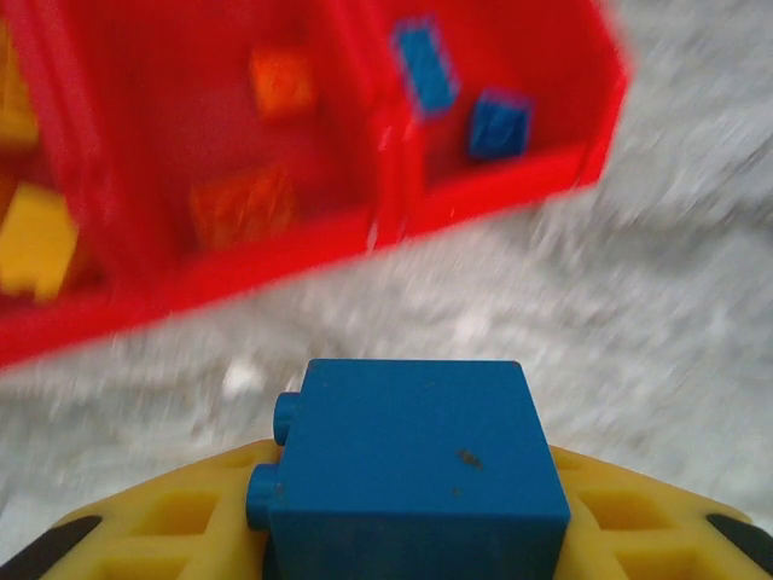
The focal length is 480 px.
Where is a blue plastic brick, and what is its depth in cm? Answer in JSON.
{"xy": [417, 471], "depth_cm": 6.3}
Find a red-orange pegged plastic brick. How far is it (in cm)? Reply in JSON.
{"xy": [245, 208], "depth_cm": 24.1}
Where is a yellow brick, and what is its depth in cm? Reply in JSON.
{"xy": [39, 232], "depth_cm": 21.4}
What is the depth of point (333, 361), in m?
0.083
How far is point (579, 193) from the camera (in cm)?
30.1
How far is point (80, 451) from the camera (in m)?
0.238
